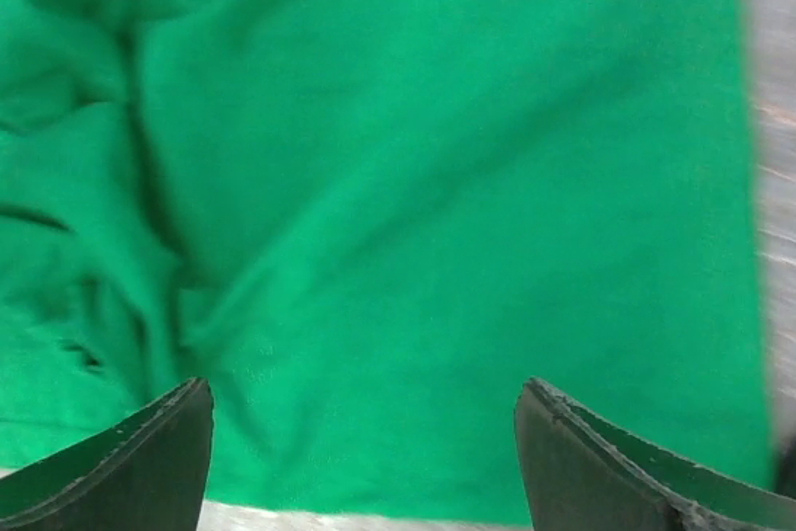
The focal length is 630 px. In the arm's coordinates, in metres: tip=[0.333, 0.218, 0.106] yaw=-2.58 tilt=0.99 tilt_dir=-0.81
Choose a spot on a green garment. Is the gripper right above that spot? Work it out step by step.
Green garment: at (348, 189)
Going straight down, the gripper lands at: (435, 381)
Gap right in the image ≈ -0.034 m
Gap up in the image ≈ 0.076 m
Image right, in the arm's axes = (cos(yaw), sin(yaw)) = (cos(-2.58), sin(-2.58)) = (-0.846, -0.533)
Image up, in the arm's axes = (-sin(yaw), cos(yaw)) = (0.533, -0.846)
Move = gap right · image right + gap up · image up = -0.034 · (-0.846, -0.533) + 0.076 · (0.533, -0.846) = (0.069, -0.046) m
Goal = tip + move = (0.333, 0.218) + (0.069, -0.046) = (0.402, 0.172) m
Distance to move = √(0.069² + (-0.046)²) = 0.083 m
Lined up (within 0.02 m)? 0.083 ≥ 0.02, so no
